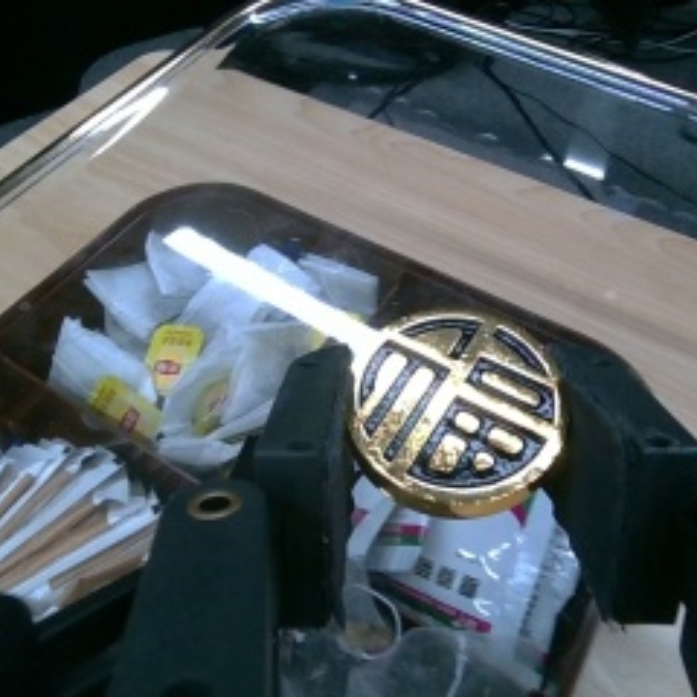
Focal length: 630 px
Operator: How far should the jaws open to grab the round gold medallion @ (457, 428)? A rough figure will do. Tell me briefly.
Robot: The round gold medallion @ (457, 428) is approximately 29 mm in width.
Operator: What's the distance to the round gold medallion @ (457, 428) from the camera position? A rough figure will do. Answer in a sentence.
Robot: The image puts the round gold medallion @ (457, 428) at a depth of 89 mm.
